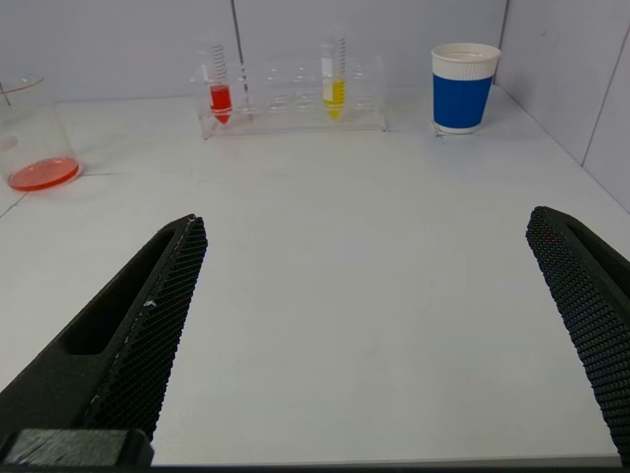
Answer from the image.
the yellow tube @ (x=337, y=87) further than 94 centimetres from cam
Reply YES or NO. NO
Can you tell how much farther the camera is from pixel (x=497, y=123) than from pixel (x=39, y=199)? Around 8.6 centimetres deeper.
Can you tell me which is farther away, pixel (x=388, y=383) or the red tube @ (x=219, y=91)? The red tube @ (x=219, y=91).
